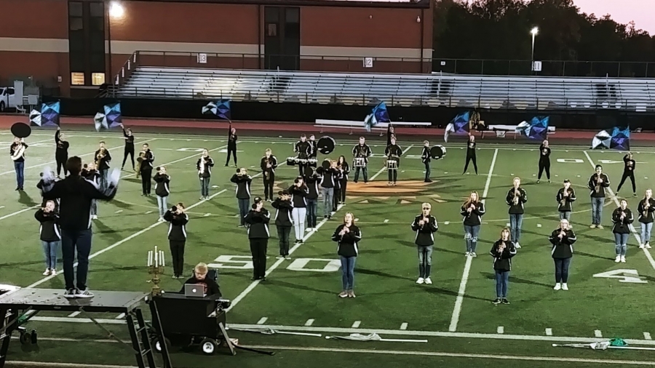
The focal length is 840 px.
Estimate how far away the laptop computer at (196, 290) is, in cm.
1088.3
